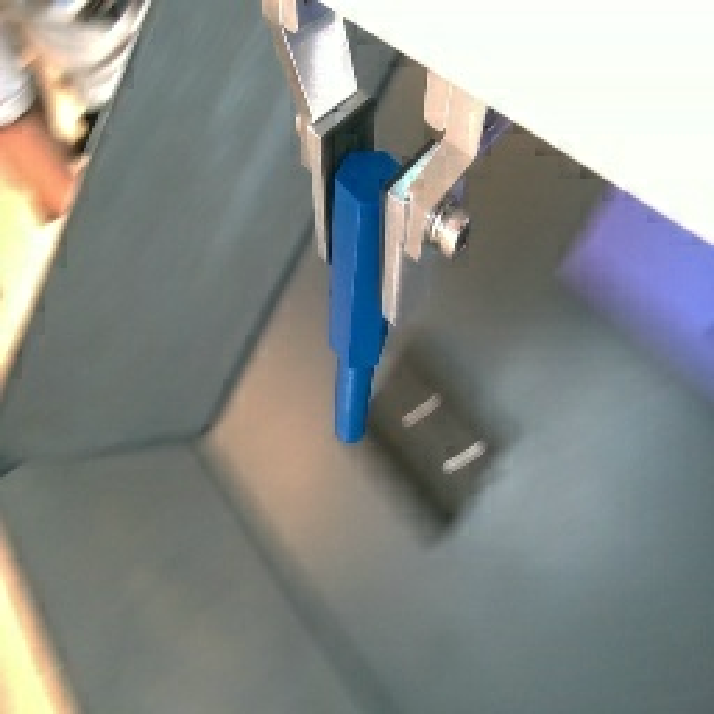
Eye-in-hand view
How far back from the lens is the point at [249, 366]?
[1] 0.354 m
[2] 1.053 m
[3] 0.509 m
[4] 0.732 m
Answer: 3
farther from camera: the point at [693, 584] or the point at [82, 534]?
[1] the point at [693, 584]
[2] the point at [82, 534]
Answer: 2
How long would a straight line from the point at [693, 584] to the point at [174, 257] be?
[1] 0.507 m
[2] 1.041 m
Answer: 1
What's the camera depth reading for the point at [389, 450]?
[1] 0.197 m
[2] 0.397 m
Answer: 2
The point at [299, 659] is how far from the camera?
[1] 0.847 m
[2] 3.353 m
[3] 1.685 m
[4] 0.426 m
Answer: 4
Tell me how far into the scene the point at [310, 478] sits, measured from the camera.
[1] 0.469 m
[2] 1.070 m
[3] 0.708 m
[4] 1.616 m
Answer: 1
Please tell me the depth of the point at [174, 257] as seen from the camera.
[1] 0.217 m
[2] 0.103 m
[3] 0.967 m
[4] 0.458 m
Answer: 4
